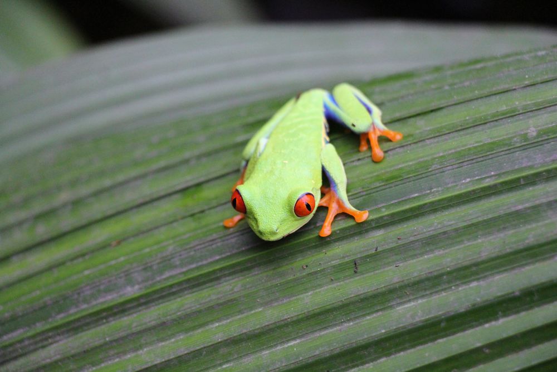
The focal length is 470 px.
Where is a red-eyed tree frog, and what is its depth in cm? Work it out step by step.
Position in the image: (302, 162)
Edges: (230, 227), (362, 93)
Span in pixels = sqrt((362 - 230)**2 + (227 - 93)**2) = 188 px
Real span ~ 4.6 cm
Depth = focal length * real span / span in pixels = 470 * 4.6 / 188 = 11.5 cm
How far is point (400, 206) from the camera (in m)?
0.105
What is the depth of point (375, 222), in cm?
10.5
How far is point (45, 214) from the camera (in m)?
0.134
